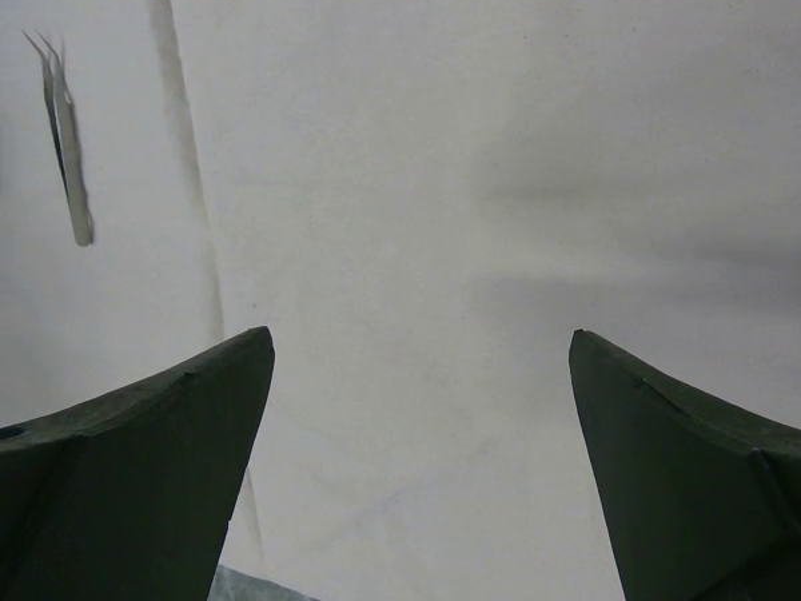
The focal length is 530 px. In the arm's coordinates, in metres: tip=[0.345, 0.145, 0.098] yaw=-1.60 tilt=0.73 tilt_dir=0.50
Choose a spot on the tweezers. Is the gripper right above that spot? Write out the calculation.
Tweezers: at (58, 100)
Where the gripper would land: (507, 275)
Gap right in the image ≈ -0.267 m
Gap up in the image ≈ 0.078 m
Image right, in the arm's axes = (cos(yaw), sin(yaw)) = (cos(-1.60), sin(-1.60)) = (-0.029, -1.000)
Image up, in the arm's axes = (-sin(yaw), cos(yaw)) = (1.000, -0.029)
Move = gap right × image right + gap up × image up = -0.267 × (-0.029, -1.000) + 0.078 × (1.000, -0.029) = (0.086, 0.265) m
Target = tip + move = (0.345, 0.145) + (0.086, 0.265) = (0.431, 0.410) m
Distance to move = √(0.086² + 0.265²) = 0.279 m
Lined up (within 0.02 m)? 0.279 ≥ 0.02, so no
